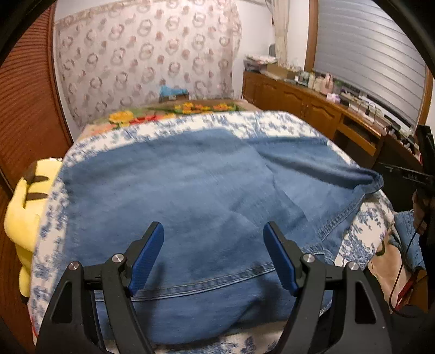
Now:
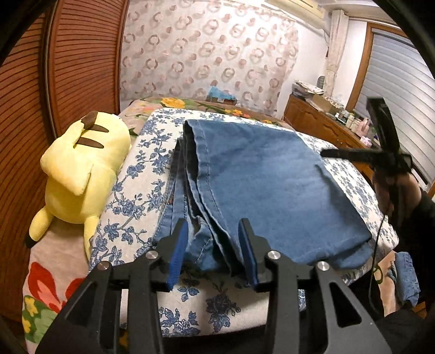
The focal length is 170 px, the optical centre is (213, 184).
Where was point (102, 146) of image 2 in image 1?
[46, 195]
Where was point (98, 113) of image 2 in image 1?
[38, 163]
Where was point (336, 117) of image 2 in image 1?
[296, 81]
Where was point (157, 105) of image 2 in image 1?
[106, 125]
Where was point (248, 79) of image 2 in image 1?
[196, 68]
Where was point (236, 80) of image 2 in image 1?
[184, 72]
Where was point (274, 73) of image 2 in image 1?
[221, 54]
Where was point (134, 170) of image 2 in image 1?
[45, 231]
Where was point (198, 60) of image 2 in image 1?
[140, 64]
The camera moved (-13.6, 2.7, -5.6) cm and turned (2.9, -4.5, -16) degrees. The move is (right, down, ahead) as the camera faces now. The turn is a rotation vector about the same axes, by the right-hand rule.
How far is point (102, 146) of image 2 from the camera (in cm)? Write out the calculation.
Same point in image 1: (46, 195)
Lens distortion: too large to triangulate
Estimated depth ~ 41.1 cm
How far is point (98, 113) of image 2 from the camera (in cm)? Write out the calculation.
Same point in image 1: (38, 163)
Lens distortion: too large to triangulate
Estimated depth ~ 42.5 cm
